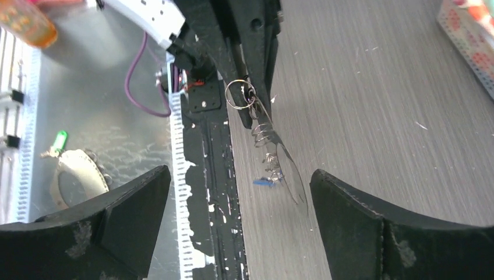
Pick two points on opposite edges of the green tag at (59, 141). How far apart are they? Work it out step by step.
True span ≈ 4.6 cm
Edge pixels: (56, 150), (64, 131)
Span in the image = √((64 - 56)² + (150 - 131)²) = 21 px
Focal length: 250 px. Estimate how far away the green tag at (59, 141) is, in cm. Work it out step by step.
Depth = focal length × true span / span in the image = 250 × 4.6 / 21 = 54.8 cm
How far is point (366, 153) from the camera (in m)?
0.486
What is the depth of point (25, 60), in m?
0.646
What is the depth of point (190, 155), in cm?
52.7
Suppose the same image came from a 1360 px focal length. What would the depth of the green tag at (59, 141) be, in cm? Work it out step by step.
Depth = focal length × true span / span in the image = 1360 × 4.6 / 21 = 297.9 cm
